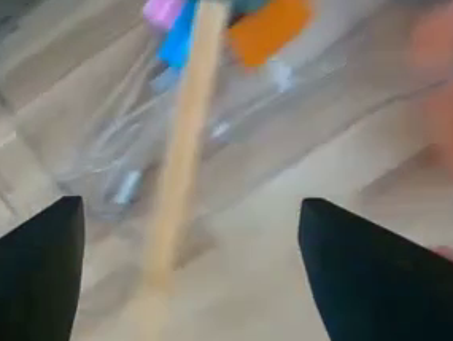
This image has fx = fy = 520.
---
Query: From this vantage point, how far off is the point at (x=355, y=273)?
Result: Approx. 0.089 m
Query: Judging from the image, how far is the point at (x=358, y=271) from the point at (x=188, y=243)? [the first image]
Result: Approx. 0.280 m
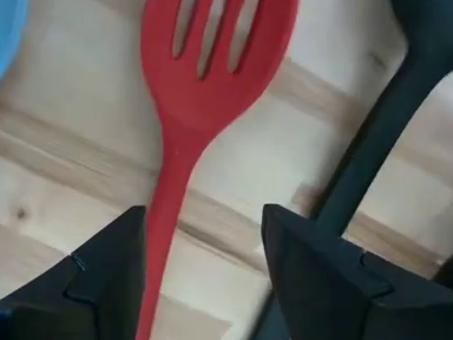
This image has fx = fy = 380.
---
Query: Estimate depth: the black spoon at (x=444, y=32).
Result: Approx. 0.156 m
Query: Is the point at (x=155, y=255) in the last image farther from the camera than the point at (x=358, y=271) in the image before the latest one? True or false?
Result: True
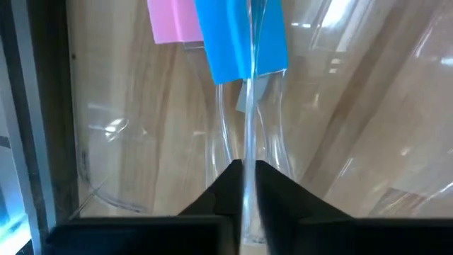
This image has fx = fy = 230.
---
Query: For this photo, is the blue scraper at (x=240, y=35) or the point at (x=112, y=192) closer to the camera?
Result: The blue scraper at (x=240, y=35)
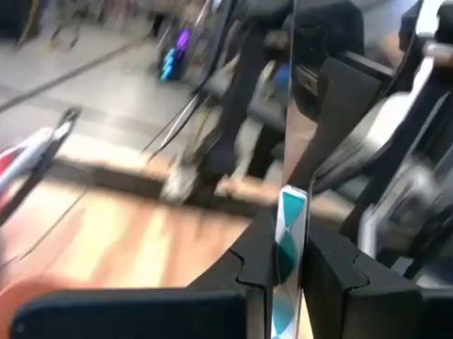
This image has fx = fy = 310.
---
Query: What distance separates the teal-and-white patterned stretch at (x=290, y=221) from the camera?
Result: Approx. 0.084 m
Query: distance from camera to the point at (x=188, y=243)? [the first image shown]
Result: Approx. 0.362 m
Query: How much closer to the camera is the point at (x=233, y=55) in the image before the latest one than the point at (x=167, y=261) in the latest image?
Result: 0.442 m
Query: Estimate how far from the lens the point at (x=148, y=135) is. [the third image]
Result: Approx. 0.124 m
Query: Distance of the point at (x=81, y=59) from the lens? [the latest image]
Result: Approx. 3.779 m
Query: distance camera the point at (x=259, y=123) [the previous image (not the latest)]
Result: Approx. 0.114 m
